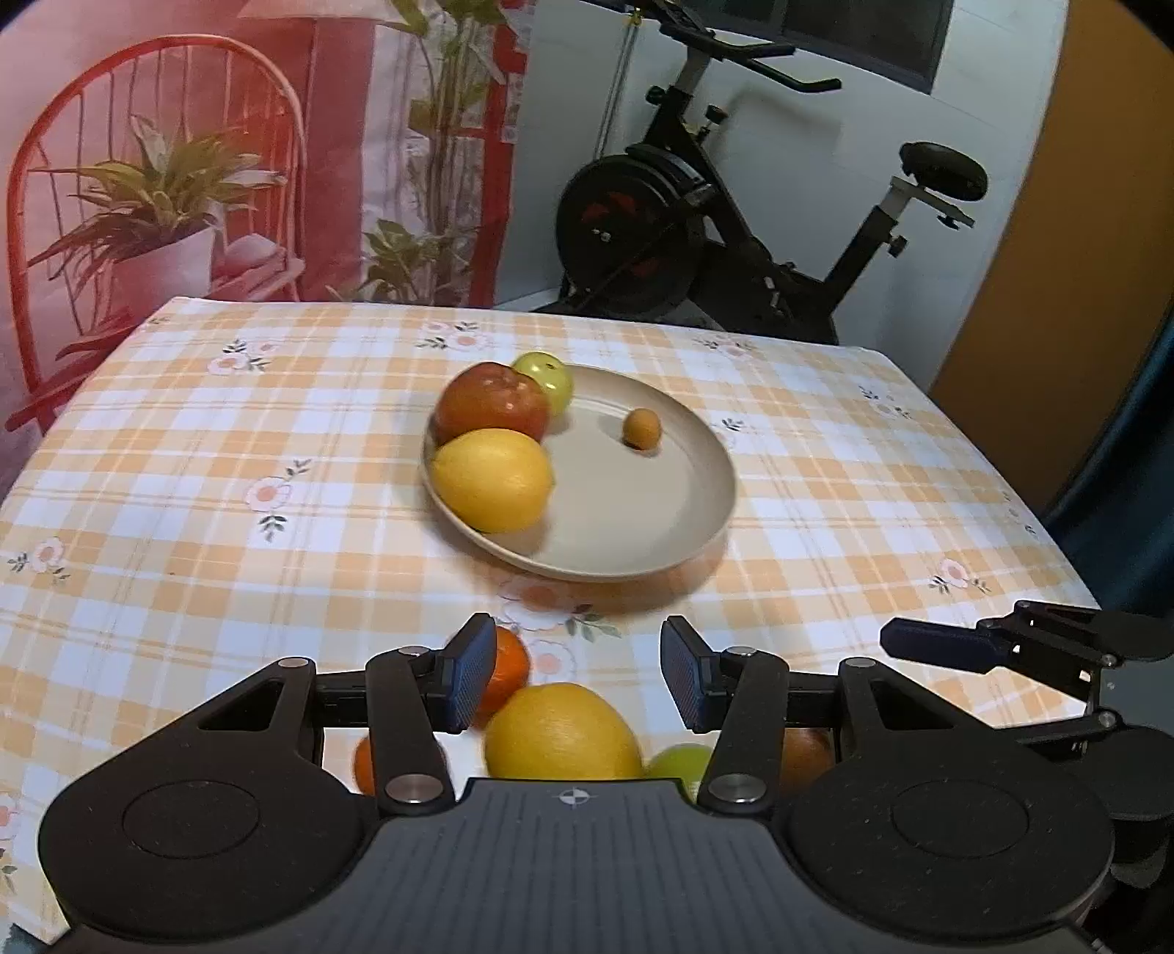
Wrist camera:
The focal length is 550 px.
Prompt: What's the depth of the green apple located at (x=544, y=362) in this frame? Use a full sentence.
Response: The distance between the lens and the green apple located at (x=544, y=362) is 36.0 cm.

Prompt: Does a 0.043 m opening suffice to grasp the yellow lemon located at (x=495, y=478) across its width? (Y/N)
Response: N

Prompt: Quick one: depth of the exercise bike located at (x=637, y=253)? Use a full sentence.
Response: In camera coordinates, the exercise bike located at (x=637, y=253) has a depth of 134.0 cm.

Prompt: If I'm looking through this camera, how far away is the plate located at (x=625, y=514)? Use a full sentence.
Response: From the viewpoint of this photo, the plate located at (x=625, y=514) is 33.0 cm away.

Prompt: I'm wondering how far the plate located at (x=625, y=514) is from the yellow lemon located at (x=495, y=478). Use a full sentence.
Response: As the crow flies, the yellow lemon located at (x=495, y=478) to the plate located at (x=625, y=514) is 9.4 cm.

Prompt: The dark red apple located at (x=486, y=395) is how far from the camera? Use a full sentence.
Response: From where the picture was taken, the dark red apple located at (x=486, y=395) is about 30.5 cm away.

